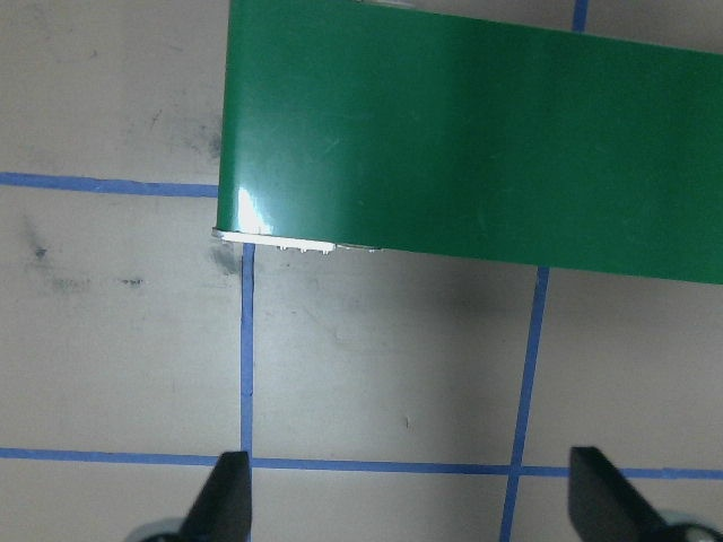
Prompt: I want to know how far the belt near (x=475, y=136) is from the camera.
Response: The belt near (x=475, y=136) sits about 341 mm away.

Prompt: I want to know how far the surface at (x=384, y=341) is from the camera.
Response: The surface at (x=384, y=341) sits about 444 mm away.

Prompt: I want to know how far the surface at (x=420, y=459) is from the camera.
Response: The surface at (x=420, y=459) sits about 470 mm away.

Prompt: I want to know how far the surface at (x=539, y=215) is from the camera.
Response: The surface at (x=539, y=215) sits about 351 mm away.

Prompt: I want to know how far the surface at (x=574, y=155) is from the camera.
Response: The surface at (x=574, y=155) sits about 346 mm away.

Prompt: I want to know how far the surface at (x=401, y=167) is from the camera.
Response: The surface at (x=401, y=167) sits about 342 mm away.

